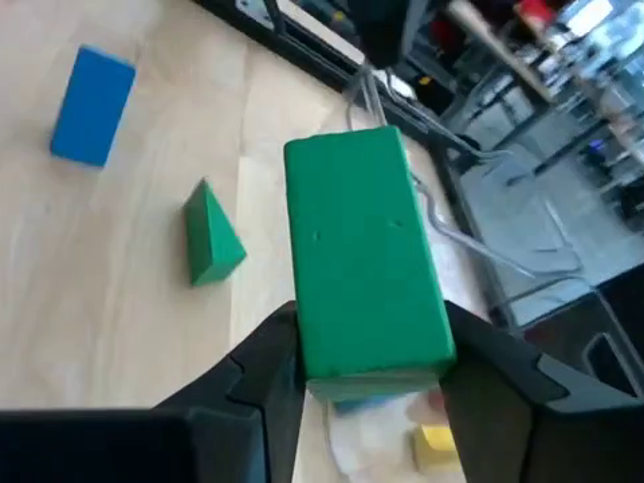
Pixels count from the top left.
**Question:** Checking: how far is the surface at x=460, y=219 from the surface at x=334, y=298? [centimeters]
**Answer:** 49.7 cm

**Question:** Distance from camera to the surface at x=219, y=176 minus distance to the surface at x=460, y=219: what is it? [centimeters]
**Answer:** -22.1 cm

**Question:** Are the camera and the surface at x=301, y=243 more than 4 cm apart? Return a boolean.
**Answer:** true

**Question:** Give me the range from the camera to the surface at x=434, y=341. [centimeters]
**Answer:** 7.9 cm

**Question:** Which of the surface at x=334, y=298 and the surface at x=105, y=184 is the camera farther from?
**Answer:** the surface at x=105, y=184

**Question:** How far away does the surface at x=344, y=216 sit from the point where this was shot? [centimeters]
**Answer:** 9.1 cm

